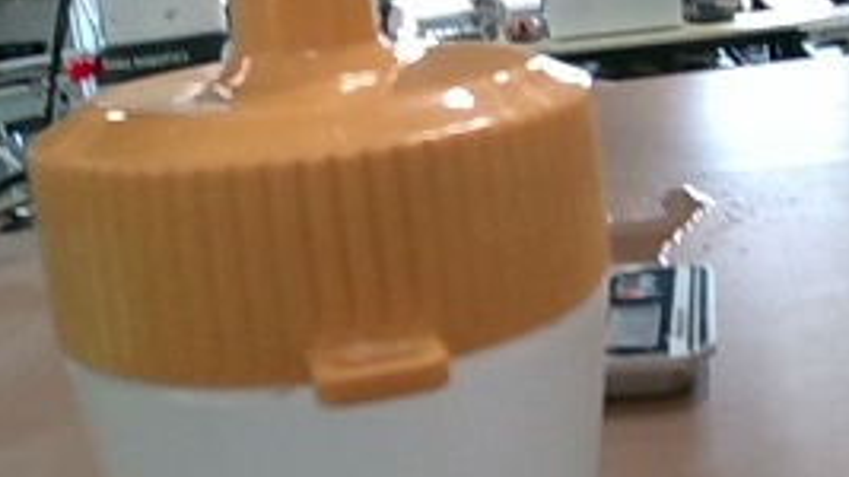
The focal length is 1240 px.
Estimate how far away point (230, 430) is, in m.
0.103
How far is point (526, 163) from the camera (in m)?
0.105
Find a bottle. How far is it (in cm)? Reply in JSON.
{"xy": [325, 246], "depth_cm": 9.8}
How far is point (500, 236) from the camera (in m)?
0.104
